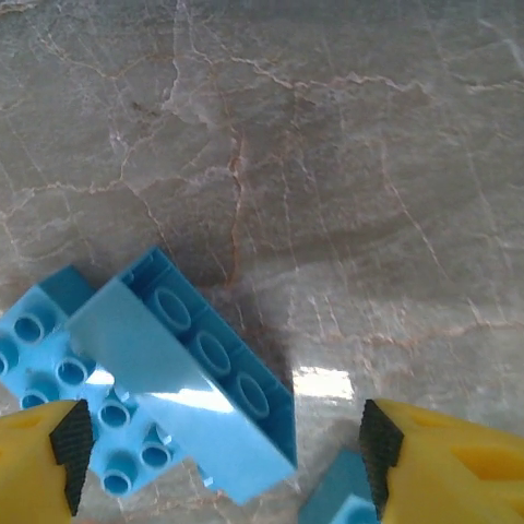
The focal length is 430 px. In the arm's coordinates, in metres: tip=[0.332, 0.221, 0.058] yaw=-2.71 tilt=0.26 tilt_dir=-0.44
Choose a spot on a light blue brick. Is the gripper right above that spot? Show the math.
Light blue brick: pixel (342, 499)
Where the gripper would land: (230, 401)
Offset right in the picture: about 0.030 m
Offset up in the picture: about -0.039 m
Picture right, in the arm's axes = (cos(yaw), sin(yaw)) = (cos(-2.71), sin(-2.71)) = (-0.908, -0.418)
Picture up, in the arm's axes = (-sin(yaw), cos(yaw)) = (0.418, -0.908)
Move = offset right * picture right + offset up * picture up = 0.030 * (-0.908, -0.418) + (-0.039) * (0.418, -0.908) = (-0.044, 0.023) m
Goal = tip + move = (0.332, 0.221) + (-0.044, 0.023) = (0.288, 0.244) m
Length of the move = sqrt((-0.044)^2 + 0.023^2) = 0.050 m
Lined up (within 0.02 m)? 0.050 >= 0.02, so no
